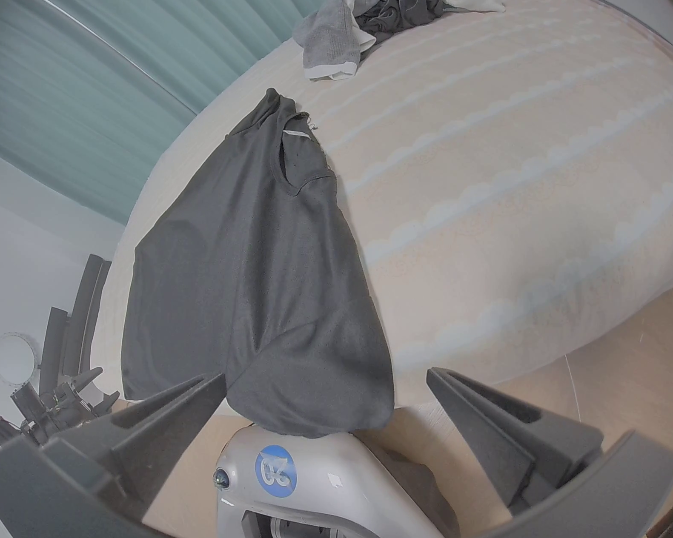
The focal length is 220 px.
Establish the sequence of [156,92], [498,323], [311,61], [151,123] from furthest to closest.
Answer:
[151,123] → [156,92] → [311,61] → [498,323]

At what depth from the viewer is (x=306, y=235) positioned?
188 millimetres

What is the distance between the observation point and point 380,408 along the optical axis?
141 mm

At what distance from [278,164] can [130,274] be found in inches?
24.44

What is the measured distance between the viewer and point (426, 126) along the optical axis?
18.2cm

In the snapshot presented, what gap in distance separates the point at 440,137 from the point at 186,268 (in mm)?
369

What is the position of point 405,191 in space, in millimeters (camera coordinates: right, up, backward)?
(56, 62, -169)

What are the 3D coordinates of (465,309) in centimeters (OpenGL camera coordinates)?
(7.8, -2.4, -12.3)

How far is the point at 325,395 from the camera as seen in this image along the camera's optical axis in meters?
0.148

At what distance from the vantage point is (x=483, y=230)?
131mm

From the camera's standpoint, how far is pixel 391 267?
0.505ft

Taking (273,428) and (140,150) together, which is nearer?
(273,428)

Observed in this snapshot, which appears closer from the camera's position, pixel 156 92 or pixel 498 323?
pixel 498 323

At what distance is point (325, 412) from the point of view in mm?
154

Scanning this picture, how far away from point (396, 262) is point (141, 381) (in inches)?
17.78

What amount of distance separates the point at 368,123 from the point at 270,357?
0.259 m

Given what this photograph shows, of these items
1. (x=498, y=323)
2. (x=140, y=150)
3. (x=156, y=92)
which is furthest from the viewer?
(x=140, y=150)

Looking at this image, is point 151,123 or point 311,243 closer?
point 311,243

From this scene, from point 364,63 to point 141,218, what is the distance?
92.1cm

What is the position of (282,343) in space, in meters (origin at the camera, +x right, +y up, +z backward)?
(-0.041, -0.058, -0.164)

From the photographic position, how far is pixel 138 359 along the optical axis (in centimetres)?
29.9

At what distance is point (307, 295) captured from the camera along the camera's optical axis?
0.555 ft

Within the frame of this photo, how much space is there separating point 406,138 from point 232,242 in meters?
0.225
